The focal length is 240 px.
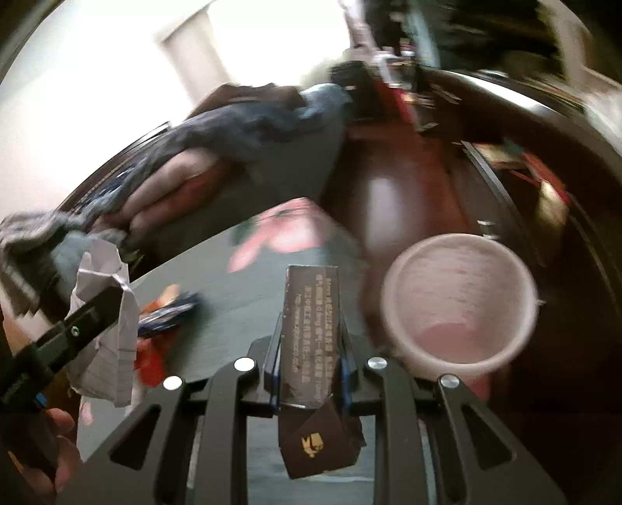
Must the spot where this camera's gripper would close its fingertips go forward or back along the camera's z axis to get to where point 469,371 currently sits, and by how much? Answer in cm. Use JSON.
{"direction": "forward", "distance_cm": 6.7}

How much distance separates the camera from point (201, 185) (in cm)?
55.1

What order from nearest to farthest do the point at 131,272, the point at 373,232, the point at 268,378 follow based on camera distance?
the point at 268,378 < the point at 131,272 < the point at 373,232

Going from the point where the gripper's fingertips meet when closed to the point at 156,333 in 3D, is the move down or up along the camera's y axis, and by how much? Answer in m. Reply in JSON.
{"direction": "down", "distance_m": 0.055}

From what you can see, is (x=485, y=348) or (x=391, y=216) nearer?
(x=485, y=348)

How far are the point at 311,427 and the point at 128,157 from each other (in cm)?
288.3

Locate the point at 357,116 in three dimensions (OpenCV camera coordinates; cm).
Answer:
(49.8, -153.9, 224.6)

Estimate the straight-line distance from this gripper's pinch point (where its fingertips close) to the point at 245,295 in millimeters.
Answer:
184

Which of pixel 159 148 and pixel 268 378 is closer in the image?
pixel 268 378

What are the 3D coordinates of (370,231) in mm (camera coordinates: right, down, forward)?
(277, -127, 1107)

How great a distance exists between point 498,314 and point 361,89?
8.349ft

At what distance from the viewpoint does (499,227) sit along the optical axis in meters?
0.48

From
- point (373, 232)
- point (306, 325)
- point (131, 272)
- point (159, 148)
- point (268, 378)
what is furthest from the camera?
point (373, 232)

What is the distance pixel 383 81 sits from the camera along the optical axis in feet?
6.32

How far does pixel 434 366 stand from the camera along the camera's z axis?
0.22m

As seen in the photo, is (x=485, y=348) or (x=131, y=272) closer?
(x=485, y=348)

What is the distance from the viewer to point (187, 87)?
2471mm

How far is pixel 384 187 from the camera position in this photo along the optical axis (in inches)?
51.91

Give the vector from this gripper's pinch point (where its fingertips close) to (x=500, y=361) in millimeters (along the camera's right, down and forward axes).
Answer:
(206, 77, 54)

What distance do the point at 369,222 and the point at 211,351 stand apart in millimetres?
1038

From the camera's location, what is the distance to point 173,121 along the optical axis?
7.819 ft

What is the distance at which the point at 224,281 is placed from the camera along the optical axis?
331 mm

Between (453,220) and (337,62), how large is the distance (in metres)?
2.39

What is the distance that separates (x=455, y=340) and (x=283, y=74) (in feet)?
10.25

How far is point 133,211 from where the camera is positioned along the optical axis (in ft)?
2.38

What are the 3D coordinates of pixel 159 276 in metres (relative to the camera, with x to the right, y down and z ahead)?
(-0.324, 0.038, 0.436)

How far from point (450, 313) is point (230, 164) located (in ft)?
2.15
